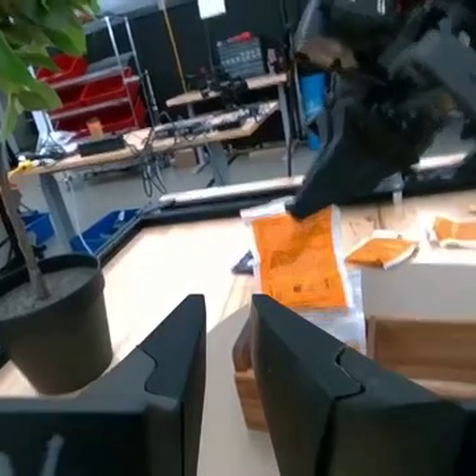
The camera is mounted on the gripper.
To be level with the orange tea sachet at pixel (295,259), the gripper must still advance 6.9in.
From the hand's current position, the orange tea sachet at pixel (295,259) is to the right.
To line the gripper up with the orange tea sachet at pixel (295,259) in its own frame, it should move 2.4in to the right and 2.2in down.
